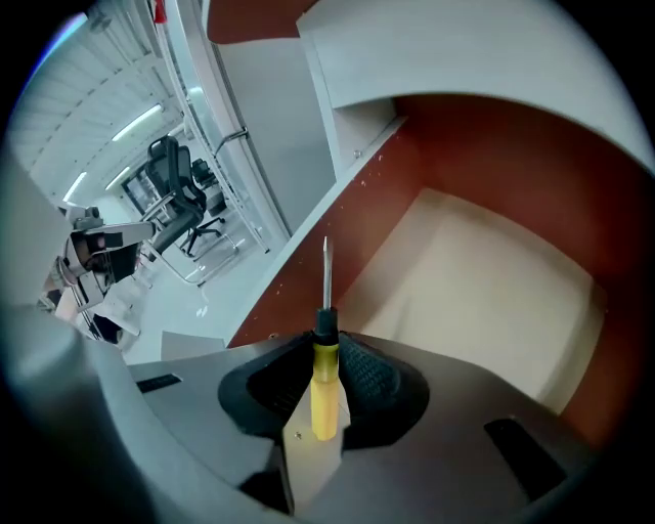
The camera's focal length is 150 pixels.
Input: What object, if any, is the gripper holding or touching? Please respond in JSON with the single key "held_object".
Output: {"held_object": "screwdriver"}
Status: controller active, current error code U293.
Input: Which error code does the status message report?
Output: The status message reports error code U293.
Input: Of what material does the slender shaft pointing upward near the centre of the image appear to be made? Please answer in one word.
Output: Metal
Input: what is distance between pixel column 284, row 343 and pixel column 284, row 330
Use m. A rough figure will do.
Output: about 0.06 m
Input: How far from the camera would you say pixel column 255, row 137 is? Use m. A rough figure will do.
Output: about 0.28 m
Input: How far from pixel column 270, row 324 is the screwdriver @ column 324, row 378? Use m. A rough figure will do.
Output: about 0.06 m
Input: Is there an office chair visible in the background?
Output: Yes, there is one.
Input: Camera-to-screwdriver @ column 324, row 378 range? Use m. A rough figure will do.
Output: about 0.10 m
